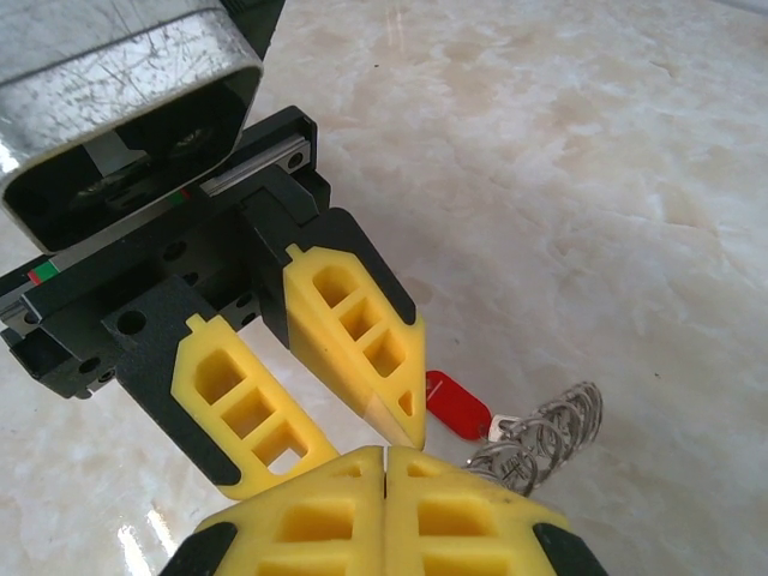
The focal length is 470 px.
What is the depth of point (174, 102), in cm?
7.8
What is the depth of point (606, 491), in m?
0.234
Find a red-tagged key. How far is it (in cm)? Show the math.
Location: (457, 408)
Edges: (443, 421), (467, 391)
Size in the image = sqrt((467 - 443)^2 + (421 - 391)^2) = 38 px
True size ≈ 2.1 cm
Depth = focal length * true size / size in the image = 470 * 2.1 / 38 = 26.0 cm
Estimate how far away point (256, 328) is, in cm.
31.4
